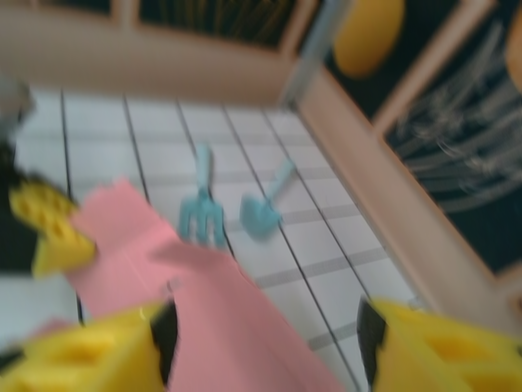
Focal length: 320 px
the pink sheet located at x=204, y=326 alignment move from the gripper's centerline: left by 4 centimetres, down by 12 centimetres
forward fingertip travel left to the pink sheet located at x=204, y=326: 10 centimetres
